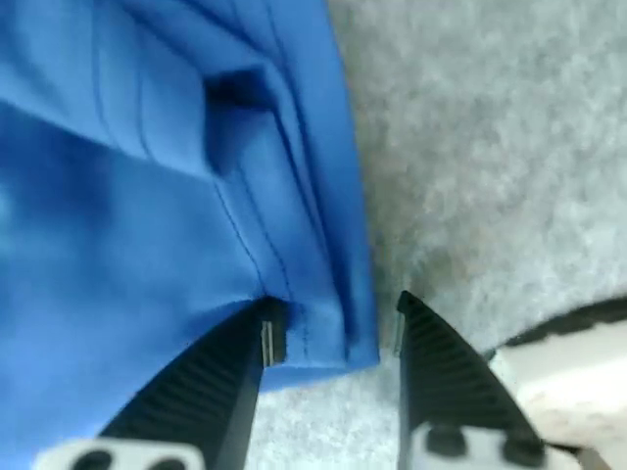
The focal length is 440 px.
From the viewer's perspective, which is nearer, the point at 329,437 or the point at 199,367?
the point at 199,367

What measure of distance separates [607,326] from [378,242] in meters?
0.080

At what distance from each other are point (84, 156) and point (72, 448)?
0.208 ft

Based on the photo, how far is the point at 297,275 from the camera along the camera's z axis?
11.7cm

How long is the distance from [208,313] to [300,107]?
0.196 feet

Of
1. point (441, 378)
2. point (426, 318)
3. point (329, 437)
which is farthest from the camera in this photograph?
point (329, 437)

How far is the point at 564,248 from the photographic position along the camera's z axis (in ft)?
0.416

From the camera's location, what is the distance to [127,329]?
119 mm

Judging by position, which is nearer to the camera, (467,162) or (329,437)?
(467,162)

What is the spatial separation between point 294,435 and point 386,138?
0.103 meters

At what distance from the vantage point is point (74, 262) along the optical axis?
0.111 meters

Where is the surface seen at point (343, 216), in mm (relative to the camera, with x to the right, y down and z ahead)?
(8, -5, 111)

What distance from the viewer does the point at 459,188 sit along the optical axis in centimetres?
11.5

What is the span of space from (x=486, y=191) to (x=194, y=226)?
3.00 inches

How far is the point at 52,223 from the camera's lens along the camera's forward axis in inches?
4.25

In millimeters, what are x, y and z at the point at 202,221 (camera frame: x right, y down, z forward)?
(-28, -4, 112)

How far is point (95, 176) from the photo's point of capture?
10.6 centimetres

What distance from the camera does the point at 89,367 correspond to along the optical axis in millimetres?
123

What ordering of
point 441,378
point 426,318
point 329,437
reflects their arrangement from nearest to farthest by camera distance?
point 441,378, point 426,318, point 329,437

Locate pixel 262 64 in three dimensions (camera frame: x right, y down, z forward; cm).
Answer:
(-1.0, -3.6, 9.2)

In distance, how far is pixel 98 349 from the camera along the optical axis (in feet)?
0.394

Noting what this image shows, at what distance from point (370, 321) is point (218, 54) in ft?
0.252

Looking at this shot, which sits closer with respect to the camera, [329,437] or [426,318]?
[426,318]
